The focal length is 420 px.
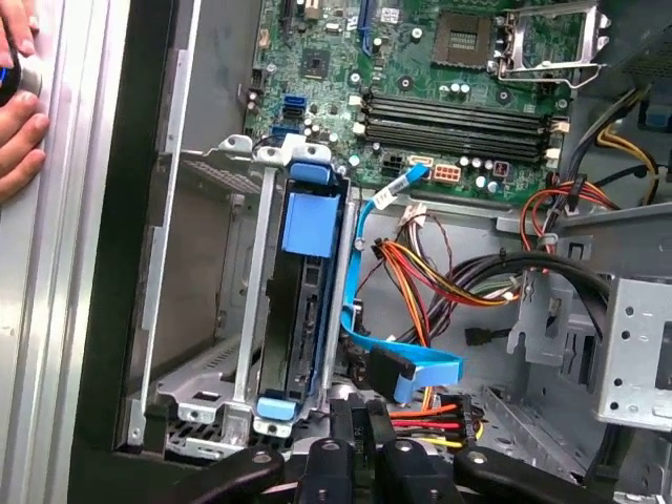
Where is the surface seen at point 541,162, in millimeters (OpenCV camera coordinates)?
(154, -72, 310)

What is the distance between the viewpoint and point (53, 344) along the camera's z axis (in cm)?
35.7

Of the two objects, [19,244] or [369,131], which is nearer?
[369,131]

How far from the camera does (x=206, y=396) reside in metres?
0.201

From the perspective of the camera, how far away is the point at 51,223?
1.169ft

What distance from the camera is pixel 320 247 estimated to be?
0.182m

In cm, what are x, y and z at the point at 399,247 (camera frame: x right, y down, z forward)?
(4.2, -0.7, 27.5)

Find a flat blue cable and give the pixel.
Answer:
[431, 373]

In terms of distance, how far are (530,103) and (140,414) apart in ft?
1.069

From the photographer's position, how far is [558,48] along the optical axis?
0.310m

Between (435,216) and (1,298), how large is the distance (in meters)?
0.378

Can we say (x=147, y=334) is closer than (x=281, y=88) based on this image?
Yes

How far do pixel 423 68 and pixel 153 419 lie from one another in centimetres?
29.5

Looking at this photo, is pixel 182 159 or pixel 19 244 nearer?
pixel 182 159

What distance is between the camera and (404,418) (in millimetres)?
167

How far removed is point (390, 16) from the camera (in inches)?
12.53

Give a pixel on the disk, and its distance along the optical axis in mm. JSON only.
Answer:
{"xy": [307, 305], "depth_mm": 188}

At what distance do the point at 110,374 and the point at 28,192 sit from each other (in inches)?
10.80

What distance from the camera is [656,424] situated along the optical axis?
0.170 metres
